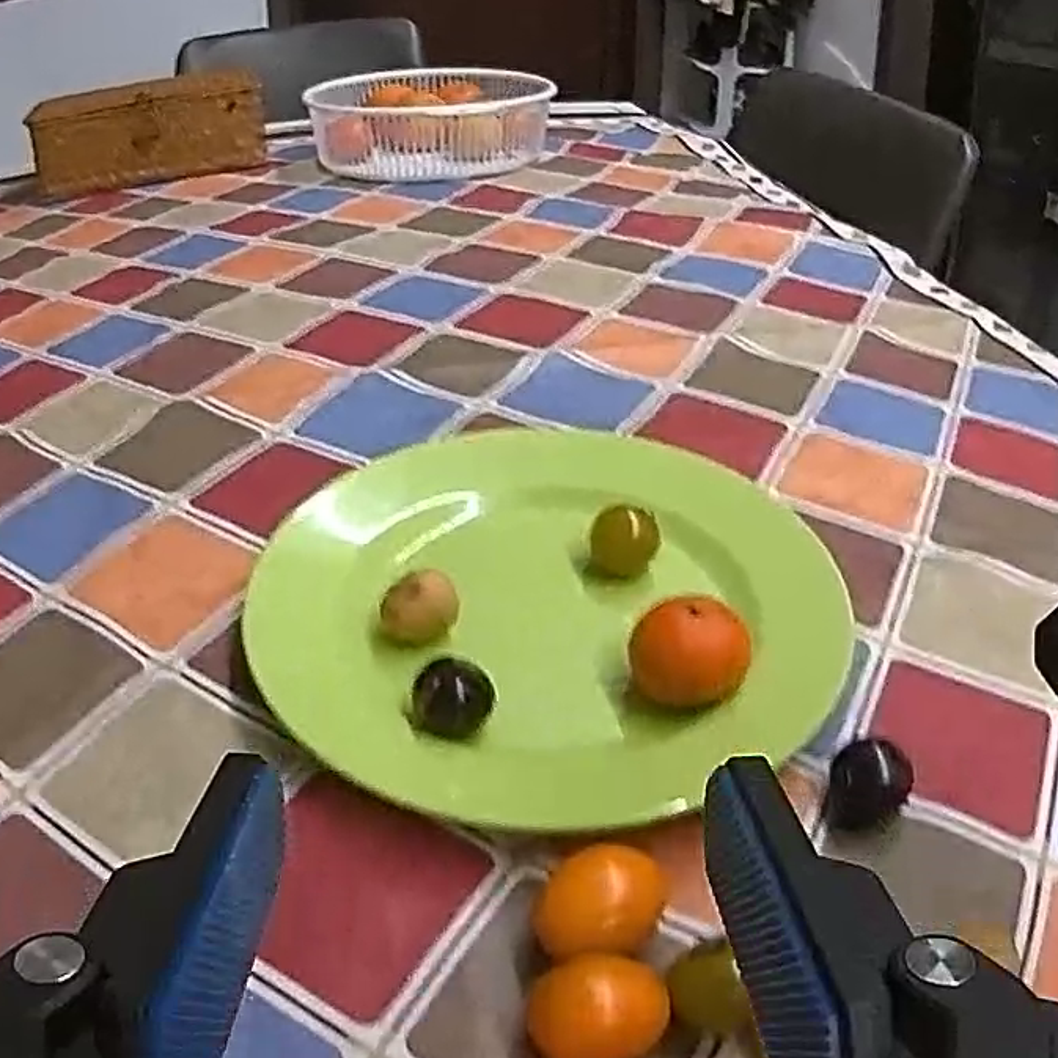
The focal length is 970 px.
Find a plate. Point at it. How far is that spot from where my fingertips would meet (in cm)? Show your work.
Where the fingertips would meet: pixel (492, 783), depth ≈ 13.1 cm
Plate: pixel (500, 508), depth ≈ 41.2 cm
Ahead = object depth − fingertip depth = 41.2 − 13.1 = 28.1 cm
Right of the fingertips ≈ 0.3 cm
Down from the fingertips ≈ -4.4 cm
Total distance = √(ahead² + right² + down²) = √(28.1² + 0.3² + (-4.4)²) = 28.4 cm
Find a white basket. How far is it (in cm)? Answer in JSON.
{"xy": [491, 132], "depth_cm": 89.5}
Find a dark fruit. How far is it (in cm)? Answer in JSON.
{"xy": [866, 778], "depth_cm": 27.3}
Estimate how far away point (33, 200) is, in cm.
92.7
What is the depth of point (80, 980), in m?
0.07
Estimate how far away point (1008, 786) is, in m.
0.29
